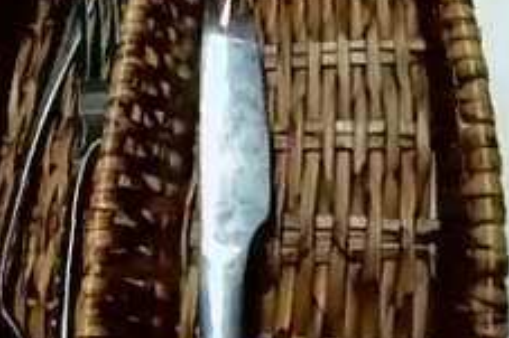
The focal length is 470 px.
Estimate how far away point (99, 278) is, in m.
0.104
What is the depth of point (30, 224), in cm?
16.5
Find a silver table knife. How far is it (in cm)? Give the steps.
Location: (234, 142)
Opposite edges: (200, 223), (263, 223)
Size in pixels = 263 - 200 = 63 px
True size ≈ 1.7 cm
Distance from the camera = focal length × true size / size in pixels = 470 × 1.7 / 63 = 12.7 cm
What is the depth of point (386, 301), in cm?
11.7
